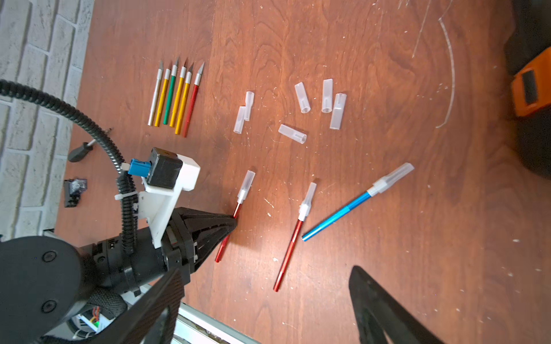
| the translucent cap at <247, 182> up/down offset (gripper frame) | 6.0 cm down |
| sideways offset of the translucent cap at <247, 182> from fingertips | 3.0 cm left |
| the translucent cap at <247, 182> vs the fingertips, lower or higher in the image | higher |
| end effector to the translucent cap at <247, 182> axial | 19.1 cm |
